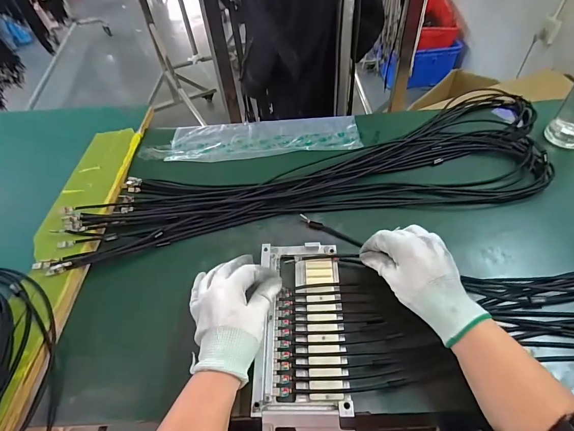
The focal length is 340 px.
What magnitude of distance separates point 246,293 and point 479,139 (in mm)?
473

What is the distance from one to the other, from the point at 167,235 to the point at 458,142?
1.622 feet

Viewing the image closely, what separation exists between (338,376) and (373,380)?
0.036 metres

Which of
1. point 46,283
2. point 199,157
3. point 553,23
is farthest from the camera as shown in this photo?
point 553,23

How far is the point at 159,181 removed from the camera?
0.559 metres

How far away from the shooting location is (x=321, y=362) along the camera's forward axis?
357 mm

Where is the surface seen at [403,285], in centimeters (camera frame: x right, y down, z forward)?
(12.4, 7.4, 35.6)

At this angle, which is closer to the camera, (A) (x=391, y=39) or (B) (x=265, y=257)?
(B) (x=265, y=257)

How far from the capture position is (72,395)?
361 millimetres

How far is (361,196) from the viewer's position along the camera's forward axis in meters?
0.526

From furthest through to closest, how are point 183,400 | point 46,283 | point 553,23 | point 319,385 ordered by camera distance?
point 553,23 → point 46,283 → point 319,385 → point 183,400

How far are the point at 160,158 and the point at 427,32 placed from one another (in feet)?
6.536

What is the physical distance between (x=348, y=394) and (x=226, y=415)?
0.122 meters

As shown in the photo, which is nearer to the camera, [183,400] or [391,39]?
[183,400]

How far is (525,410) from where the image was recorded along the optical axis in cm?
28.6

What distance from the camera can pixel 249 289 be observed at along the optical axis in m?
0.372

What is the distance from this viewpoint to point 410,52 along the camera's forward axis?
1023 mm

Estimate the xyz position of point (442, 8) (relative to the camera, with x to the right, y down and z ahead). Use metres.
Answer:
(1.008, -1.338, 2.173)

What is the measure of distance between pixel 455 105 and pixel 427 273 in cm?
43.3

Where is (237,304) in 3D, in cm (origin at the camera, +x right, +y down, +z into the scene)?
(-5.2, 9.4, 35.3)

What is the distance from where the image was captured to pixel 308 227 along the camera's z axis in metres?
0.486

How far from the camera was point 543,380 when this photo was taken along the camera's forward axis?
28.6cm

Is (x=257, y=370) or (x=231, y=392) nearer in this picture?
(x=231, y=392)
